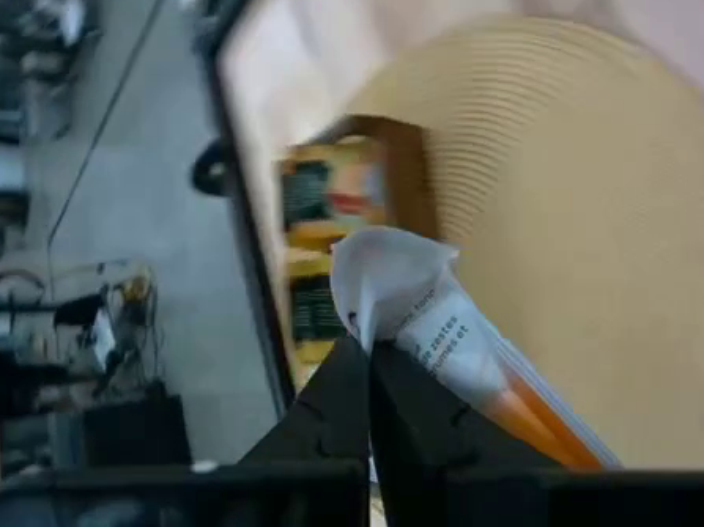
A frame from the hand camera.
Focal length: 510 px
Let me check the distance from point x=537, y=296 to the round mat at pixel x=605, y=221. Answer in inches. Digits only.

2.2

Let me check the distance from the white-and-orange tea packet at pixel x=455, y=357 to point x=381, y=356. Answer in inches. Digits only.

0.6

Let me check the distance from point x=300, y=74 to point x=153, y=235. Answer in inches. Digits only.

97.2

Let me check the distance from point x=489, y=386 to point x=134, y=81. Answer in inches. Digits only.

126.8

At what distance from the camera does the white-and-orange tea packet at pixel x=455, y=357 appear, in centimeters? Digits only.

10.1

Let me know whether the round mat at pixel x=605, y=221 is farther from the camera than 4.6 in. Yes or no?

yes

